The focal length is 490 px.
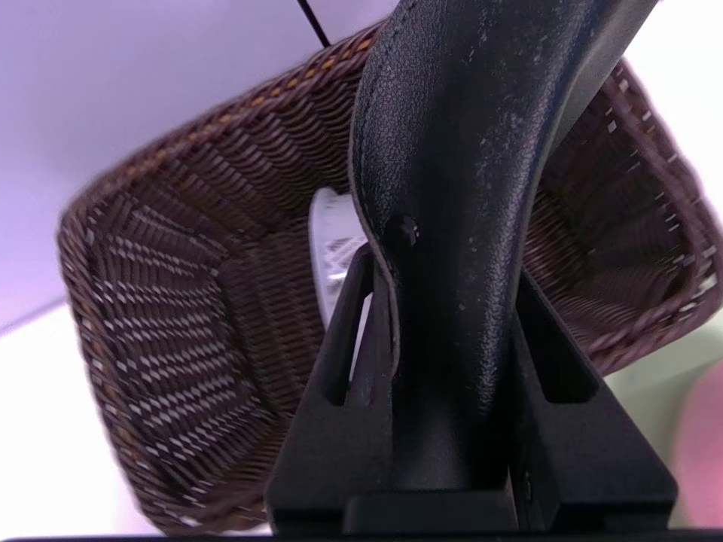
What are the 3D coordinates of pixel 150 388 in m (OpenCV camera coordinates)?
(-0.113, 0.064, 0.270)

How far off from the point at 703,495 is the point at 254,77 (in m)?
0.310

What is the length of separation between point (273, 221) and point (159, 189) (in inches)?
3.27

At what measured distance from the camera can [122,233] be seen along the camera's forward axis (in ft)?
0.956

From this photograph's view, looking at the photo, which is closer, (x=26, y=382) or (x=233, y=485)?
(x=233, y=485)

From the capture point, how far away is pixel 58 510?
37.6cm

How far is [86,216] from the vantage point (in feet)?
0.902

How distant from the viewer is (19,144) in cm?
27.2

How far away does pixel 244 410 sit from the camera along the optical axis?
31.6 centimetres

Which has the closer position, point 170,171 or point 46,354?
point 170,171

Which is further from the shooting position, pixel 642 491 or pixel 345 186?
pixel 345 186

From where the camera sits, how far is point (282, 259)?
35.2cm

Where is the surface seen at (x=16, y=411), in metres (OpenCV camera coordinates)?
(-0.274, 0.112, 0.406)

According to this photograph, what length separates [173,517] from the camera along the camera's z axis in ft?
0.774

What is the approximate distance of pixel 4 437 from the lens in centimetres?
40.4

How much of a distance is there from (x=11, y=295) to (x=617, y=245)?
42.6cm

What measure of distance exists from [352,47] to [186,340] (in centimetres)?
19.9

